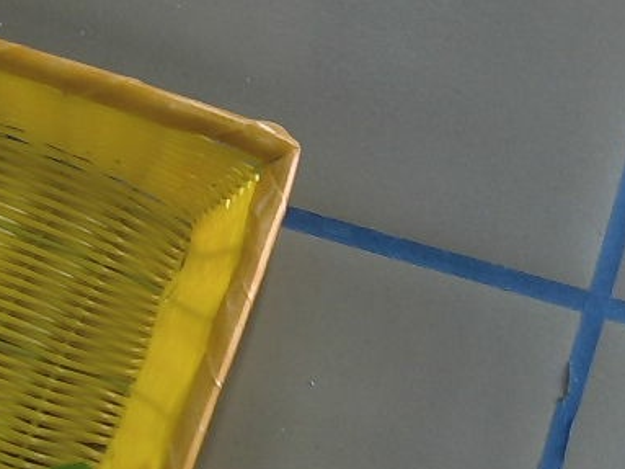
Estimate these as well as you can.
Operator: What's the depth to pixel (x=443, y=129) (centimeters)? A rough figure will do.
Robot: 35
Operator: What's the depth to pixel (x=478, y=455) (centimeters)? A rough figure will do.
Robot: 34
Operator: What's the depth to pixel (x=604, y=110) (centimeters)? A rough figure will do.
Robot: 35
Operator: What's the depth to pixel (x=167, y=303) (centimeters)? A rough figure will do.
Robot: 33
Operator: What's the depth to pixel (x=232, y=330) (centimeters)? A rough figure will do.
Robot: 28
Operator: What's the depth to pixel (x=59, y=90) (centimeters)? A rough figure will do.
Robot: 29
Operator: Pixel (x=59, y=90) from pixel (x=478, y=455), distance (centimeters)? A rough figure will do.
Robot: 24
Operator: Could you work out the distance between pixel (x=604, y=110) and pixel (x=232, y=330) (centimeters)? A rough figure will do.
Robot: 20
